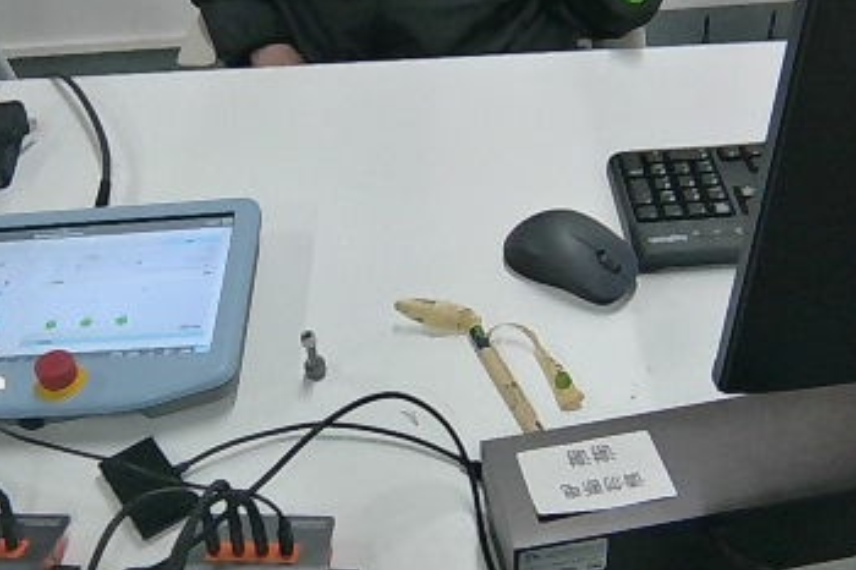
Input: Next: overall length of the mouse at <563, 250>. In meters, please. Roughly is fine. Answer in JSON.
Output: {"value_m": 0.10}
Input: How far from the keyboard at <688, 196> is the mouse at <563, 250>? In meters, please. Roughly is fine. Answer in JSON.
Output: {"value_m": 0.13}
